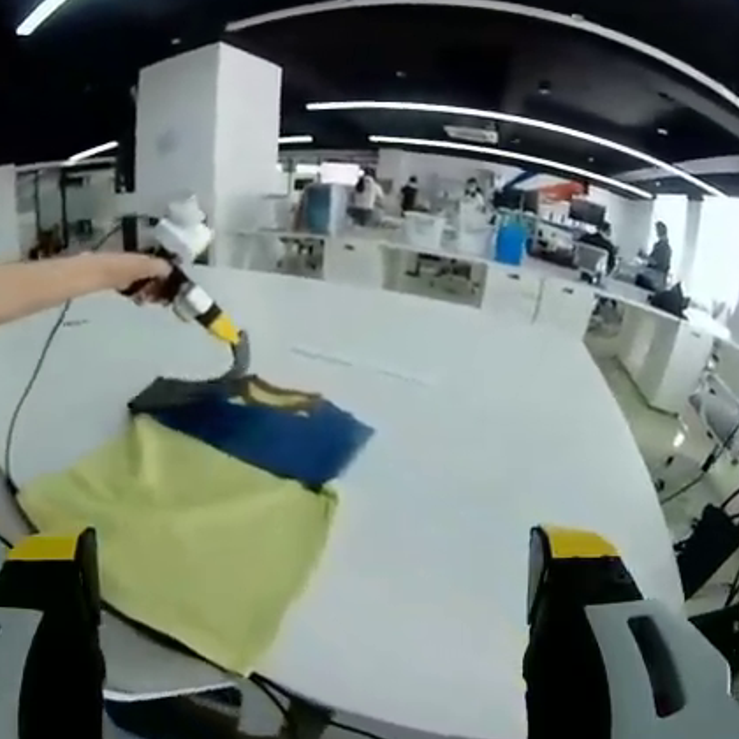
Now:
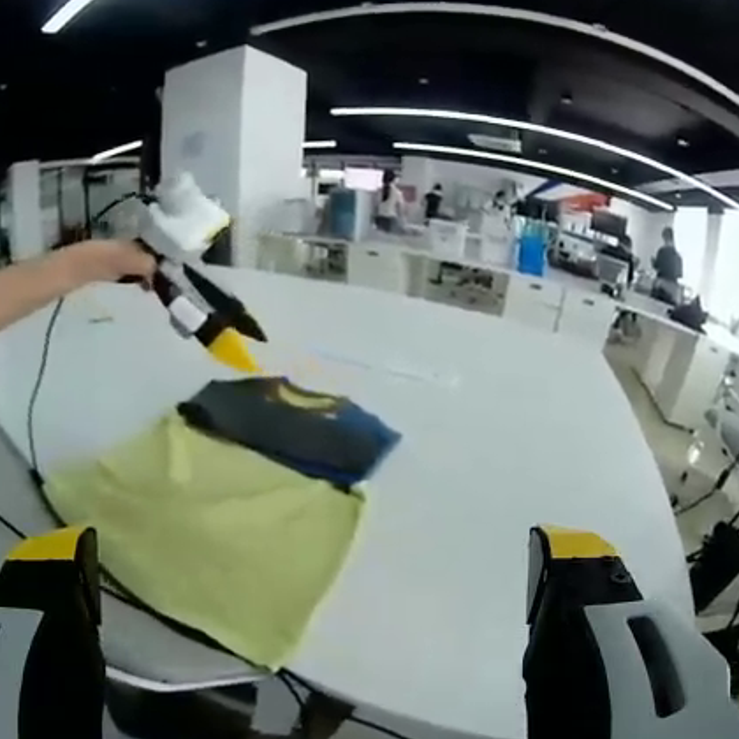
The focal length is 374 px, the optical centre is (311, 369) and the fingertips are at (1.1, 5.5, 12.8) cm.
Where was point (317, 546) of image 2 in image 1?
[288, 548]
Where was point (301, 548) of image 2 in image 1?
[272, 550]
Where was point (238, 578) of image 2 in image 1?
[210, 582]
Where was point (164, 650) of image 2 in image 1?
[134, 658]
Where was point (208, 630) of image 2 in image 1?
[180, 637]
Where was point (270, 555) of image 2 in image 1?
[240, 558]
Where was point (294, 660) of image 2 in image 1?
[266, 665]
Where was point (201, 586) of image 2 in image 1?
[173, 592]
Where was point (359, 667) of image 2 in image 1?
[333, 672]
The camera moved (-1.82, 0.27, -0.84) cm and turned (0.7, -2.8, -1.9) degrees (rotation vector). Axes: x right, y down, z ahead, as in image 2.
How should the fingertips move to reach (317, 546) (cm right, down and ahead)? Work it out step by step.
In image 1: (288, 548)
Lens distortion: too large to triangulate
Depth ≈ 35.4 cm
Right of the camera ≈ 0.7 cm
Down from the camera ≈ 18.2 cm
From the fingertips = (right, down, depth) − fingertips = (0.7, 18.2, 35.4) − (1.1, 5.5, 12.8) = (-0.4, 12.7, 22.6) cm
Would closing now pinch that exact spot? no
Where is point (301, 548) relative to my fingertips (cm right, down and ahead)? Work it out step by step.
In image 1: (272, 550)
Lens distortion: too large to triangulate
Depth ≈ 35.1 cm
Right of the camera ≈ -0.9 cm
Down from the camera ≈ 18.2 cm
From the fingertips = (right, down, depth) − fingertips = (-0.9, 18.2, 35.1) − (1.1, 5.5, 12.8) = (-2.0, 12.7, 22.3) cm
Would closing now pinch that exact spot? no
